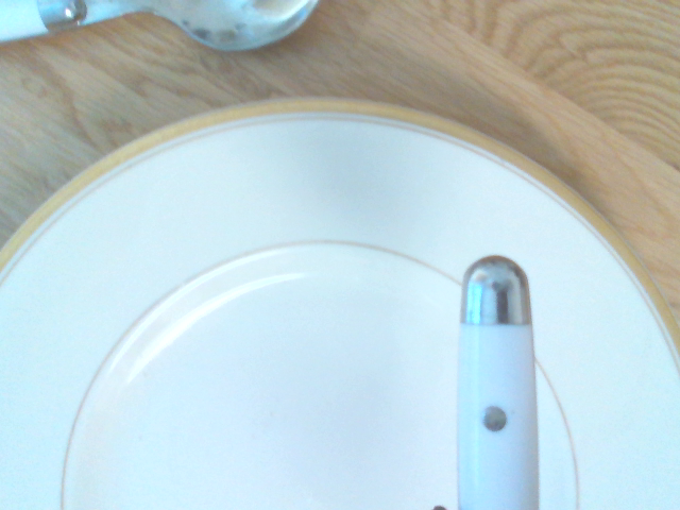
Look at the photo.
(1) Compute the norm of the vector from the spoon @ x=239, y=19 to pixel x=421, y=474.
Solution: 6.4 inches
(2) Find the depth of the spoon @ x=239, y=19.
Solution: 8.5 inches
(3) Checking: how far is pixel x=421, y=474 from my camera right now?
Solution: 8.4 inches
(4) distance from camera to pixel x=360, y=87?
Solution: 9.1 inches
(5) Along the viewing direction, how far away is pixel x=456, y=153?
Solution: 8.0 inches
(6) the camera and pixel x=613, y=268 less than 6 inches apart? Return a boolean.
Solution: false
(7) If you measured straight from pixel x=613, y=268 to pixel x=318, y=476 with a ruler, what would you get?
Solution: 4.6 inches
